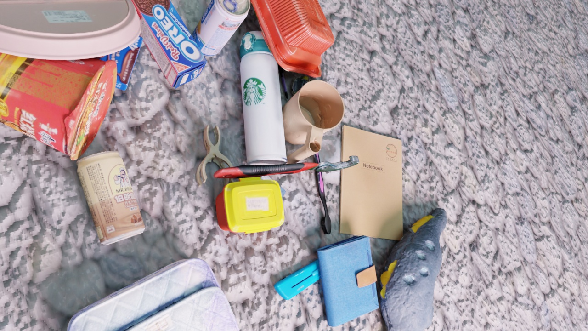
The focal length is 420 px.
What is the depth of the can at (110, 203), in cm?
56.5
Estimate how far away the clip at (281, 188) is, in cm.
70.4
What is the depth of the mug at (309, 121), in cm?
70.8
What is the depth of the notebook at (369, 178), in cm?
81.4
